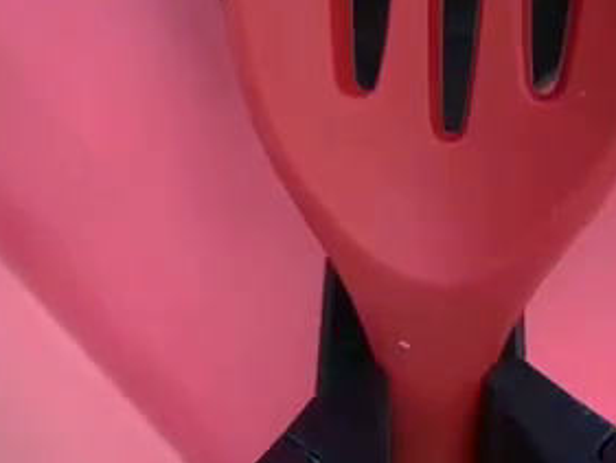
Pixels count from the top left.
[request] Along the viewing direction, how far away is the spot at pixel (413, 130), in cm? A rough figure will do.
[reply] It's about 9 centimetres away.
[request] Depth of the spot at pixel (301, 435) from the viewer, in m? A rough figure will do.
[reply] It's about 0.07 metres away.
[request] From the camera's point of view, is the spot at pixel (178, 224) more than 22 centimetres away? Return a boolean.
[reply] False
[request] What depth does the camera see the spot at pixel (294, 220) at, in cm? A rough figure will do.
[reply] Somewhere near 15 centimetres.
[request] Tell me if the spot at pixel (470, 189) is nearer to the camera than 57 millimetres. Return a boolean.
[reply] False
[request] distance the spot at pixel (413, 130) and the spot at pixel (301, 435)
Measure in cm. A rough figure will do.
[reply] It's about 4 centimetres.
